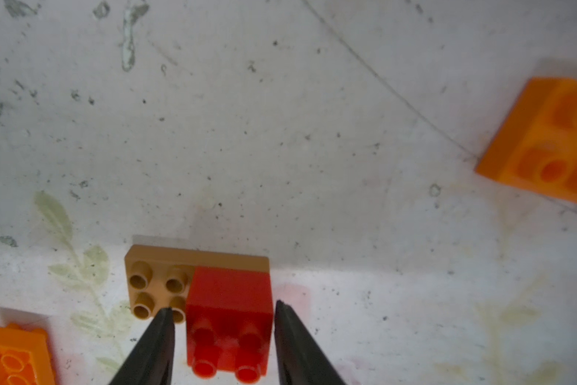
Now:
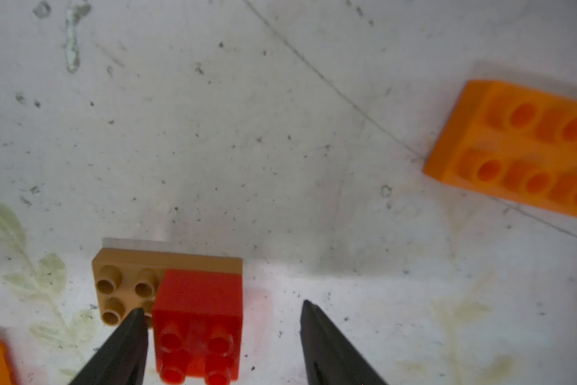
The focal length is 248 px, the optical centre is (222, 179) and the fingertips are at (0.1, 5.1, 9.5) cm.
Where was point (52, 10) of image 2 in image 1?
[111, 10]
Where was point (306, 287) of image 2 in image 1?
[346, 285]
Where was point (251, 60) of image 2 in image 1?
[304, 58]
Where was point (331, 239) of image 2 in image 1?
[375, 238]
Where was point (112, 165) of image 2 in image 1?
[160, 161]
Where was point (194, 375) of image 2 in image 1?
[225, 369]
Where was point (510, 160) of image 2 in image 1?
[575, 160]
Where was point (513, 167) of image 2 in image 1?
out of view
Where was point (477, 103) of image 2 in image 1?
[541, 102]
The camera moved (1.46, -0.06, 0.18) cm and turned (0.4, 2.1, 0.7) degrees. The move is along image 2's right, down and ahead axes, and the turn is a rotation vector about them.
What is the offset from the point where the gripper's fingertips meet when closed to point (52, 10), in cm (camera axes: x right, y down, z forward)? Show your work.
Same point in image 1: (111, 10)
Lens distortion: small
Corrected for the turn = (111, 10) rotated by (-0.4, -2.1, -0.7) degrees = (98, 11)
Shift in x = 98 - 52 = 46 px
Pixels from centre = 98 - 222 = -124 px
Depth = (focal length * move right - pixels from centre * move ahead) / shift = (248 * 1.46 - (-124) * 0.18) / 46 = (362.08 - (-22.32)) / 46 = 384.4 / 46 = 8.4 cm
Right of the camera: about -5.7 cm
Down from the camera: about -5.3 cm
Offset = (right, down, depth) - fingertips = (-5.7, -5.3, 8.4) - (0.1, 5.1, 9.5) = (-5.8, -10.4, -1.1) cm
Between the fingers? no
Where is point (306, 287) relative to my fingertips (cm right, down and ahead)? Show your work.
Same point in image 1: (346, 285)
Lens distortion: small
Corrected for the turn = (346, 285) rotated by (-0.4, -2.1, -0.7) degrees = (336, 284)
Shift in x = 336 - 306 = 30 px
Pixels from centre = 336 - 222 = 114 px
Depth = (focal length * move right - pixels from centre * move ahead) / shift = (248 * 1.46 - 114 * 0.18) / 30 = (362.08 - 20.52) / 30 = 341.56 / 30 = 11.4 cm
Right of the camera: about 3.9 cm
Down from the camera: about 4.6 cm
Offset = (right, down, depth) - fingertips = (3.9, 4.6, 11.4) - (0.1, 5.1, 9.5) = (3.8, -0.5, 1.9) cm
Between the fingers? no
